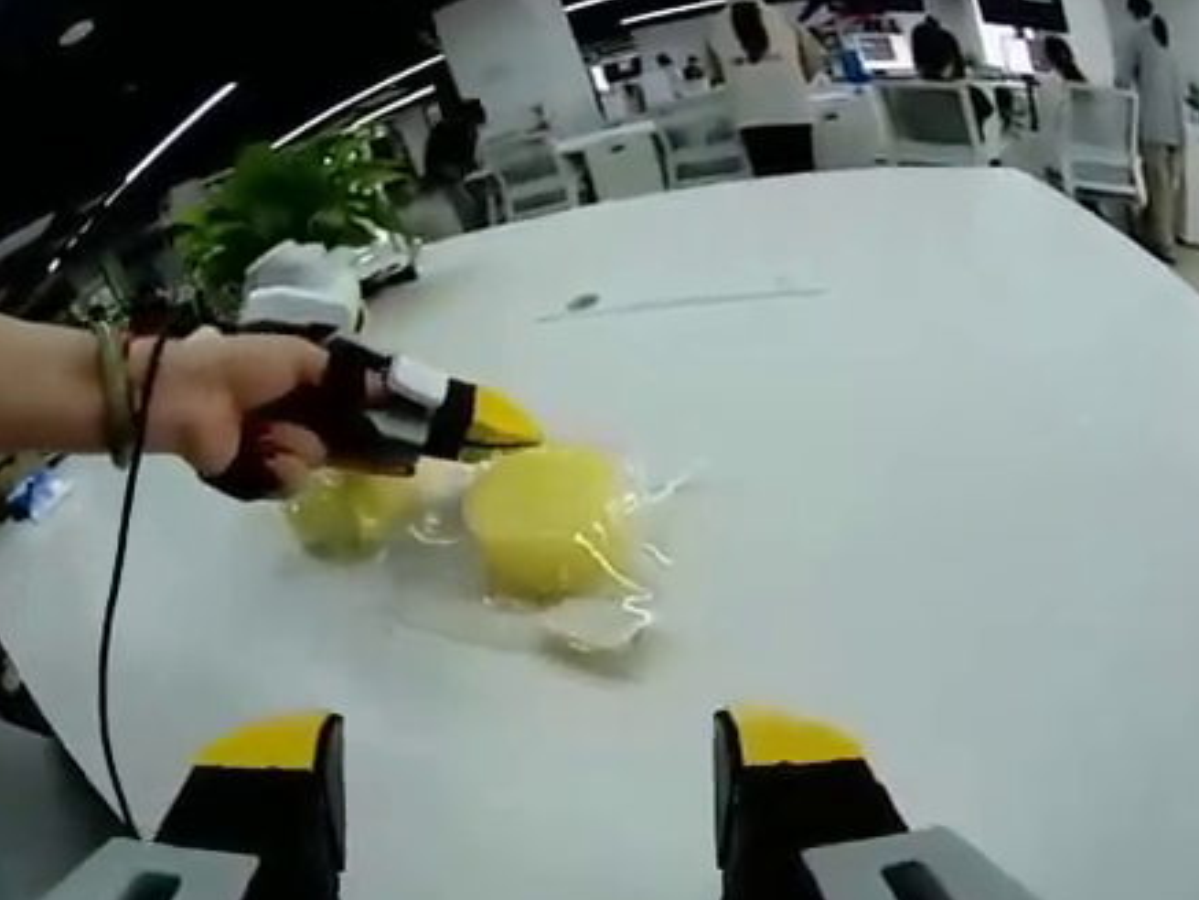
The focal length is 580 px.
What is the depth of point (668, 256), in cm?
65.6
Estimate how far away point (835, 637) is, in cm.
20.2
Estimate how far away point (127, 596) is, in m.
0.42
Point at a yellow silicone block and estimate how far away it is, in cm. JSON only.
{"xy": [544, 522], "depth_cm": 26.6}
